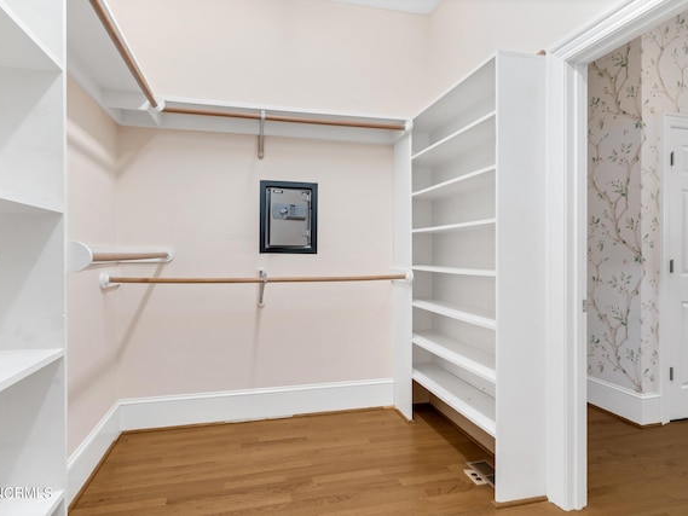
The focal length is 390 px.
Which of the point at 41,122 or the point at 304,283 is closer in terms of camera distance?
the point at 41,122

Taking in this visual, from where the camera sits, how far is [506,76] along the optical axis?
5.56 ft

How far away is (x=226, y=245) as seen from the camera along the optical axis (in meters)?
2.44

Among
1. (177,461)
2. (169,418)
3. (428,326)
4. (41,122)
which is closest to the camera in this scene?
(41,122)

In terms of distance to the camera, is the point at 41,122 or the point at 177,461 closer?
the point at 41,122

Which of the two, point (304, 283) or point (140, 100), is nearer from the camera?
point (140, 100)

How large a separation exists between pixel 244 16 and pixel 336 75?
683mm

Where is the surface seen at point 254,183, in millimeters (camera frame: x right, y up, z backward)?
(-575, 480, -2480)

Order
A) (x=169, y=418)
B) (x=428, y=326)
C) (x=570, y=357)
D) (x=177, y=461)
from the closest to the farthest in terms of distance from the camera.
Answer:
(x=570, y=357) → (x=177, y=461) → (x=169, y=418) → (x=428, y=326)

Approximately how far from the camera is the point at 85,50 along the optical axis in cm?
161

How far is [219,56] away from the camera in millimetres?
2438

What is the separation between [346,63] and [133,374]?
242 cm

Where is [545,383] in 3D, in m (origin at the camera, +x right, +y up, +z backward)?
(0.89, -0.55, -1.75)

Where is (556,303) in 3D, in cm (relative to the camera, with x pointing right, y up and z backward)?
(92, -20, -172)

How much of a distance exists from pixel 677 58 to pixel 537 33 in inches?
61.8

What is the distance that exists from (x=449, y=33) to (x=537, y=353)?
208 centimetres

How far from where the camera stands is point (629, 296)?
2671 millimetres

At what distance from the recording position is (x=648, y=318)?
260 centimetres

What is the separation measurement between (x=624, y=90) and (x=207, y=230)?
291cm

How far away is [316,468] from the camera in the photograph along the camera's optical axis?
195 centimetres

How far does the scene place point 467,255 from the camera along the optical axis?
2.33 m

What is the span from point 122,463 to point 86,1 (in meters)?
2.04

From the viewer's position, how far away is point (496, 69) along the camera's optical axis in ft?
5.58
